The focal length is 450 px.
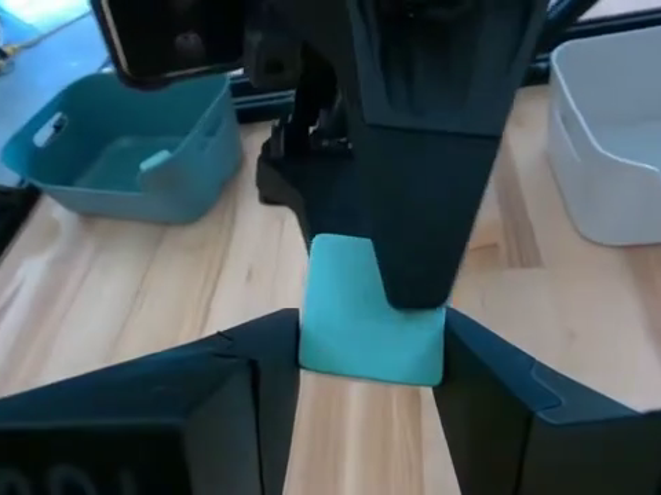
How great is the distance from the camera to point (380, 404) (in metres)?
0.272

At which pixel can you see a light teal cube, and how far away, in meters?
(372, 323), 0.092 meters

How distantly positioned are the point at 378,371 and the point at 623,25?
501mm

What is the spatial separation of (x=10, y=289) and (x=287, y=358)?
42.7 cm

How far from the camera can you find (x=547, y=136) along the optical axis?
38.6cm

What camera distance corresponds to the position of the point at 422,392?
27.1 cm

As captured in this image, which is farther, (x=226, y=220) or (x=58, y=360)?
(x=226, y=220)

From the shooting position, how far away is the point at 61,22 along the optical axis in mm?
3200

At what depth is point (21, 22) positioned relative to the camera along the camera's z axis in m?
3.305

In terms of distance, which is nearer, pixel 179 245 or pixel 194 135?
pixel 194 135

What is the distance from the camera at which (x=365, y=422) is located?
267 mm

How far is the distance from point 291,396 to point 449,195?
50 mm

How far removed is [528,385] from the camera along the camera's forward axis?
6.7 cm

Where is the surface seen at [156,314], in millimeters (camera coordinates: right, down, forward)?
(-138, 53, 349)

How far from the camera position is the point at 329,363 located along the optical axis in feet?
0.297

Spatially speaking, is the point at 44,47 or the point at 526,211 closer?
the point at 526,211

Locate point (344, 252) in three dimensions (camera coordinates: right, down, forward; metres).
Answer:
(0.003, 0.001, 0.095)

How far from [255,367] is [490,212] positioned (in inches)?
12.33
